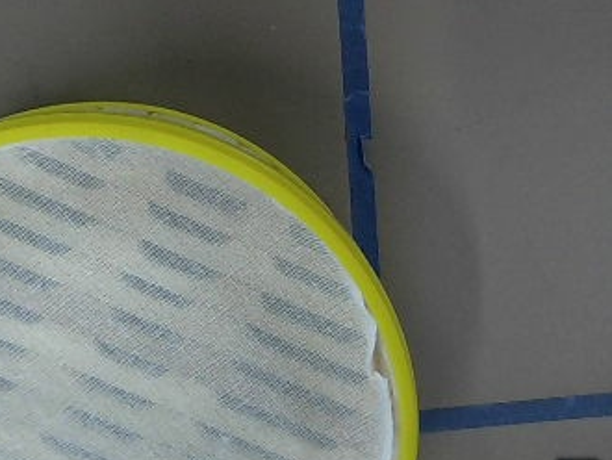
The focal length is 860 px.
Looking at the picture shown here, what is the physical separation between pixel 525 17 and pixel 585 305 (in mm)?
118

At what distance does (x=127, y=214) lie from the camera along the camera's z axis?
306 mm

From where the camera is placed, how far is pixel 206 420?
32.7cm

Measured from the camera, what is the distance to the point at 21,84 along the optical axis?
317 mm

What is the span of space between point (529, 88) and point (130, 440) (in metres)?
0.20

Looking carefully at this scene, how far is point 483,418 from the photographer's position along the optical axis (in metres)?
0.37

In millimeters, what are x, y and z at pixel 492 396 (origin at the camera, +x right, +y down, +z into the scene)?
(75, 67, 367)

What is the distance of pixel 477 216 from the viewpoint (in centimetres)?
34.9

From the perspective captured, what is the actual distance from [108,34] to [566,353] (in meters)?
0.22

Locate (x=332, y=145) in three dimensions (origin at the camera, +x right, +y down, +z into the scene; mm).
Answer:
(10, -33, 336)

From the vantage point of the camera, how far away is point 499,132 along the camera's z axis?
343 millimetres

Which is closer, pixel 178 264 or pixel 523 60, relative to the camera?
pixel 178 264

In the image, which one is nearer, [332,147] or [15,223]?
[15,223]

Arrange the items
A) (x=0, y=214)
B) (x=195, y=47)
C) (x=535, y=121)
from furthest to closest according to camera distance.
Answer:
1. (x=535, y=121)
2. (x=195, y=47)
3. (x=0, y=214)

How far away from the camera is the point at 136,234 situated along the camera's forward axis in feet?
1.01

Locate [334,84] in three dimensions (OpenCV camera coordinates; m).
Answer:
(0.011, -0.056, 0.331)

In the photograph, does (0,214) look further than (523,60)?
No

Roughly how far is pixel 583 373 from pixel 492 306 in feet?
0.16

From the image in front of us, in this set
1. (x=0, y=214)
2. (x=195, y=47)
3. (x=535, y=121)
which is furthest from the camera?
(x=535, y=121)

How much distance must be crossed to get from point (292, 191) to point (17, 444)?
14.6cm

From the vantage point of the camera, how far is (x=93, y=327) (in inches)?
12.35

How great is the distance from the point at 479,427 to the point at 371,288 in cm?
11.7

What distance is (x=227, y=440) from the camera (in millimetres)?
329
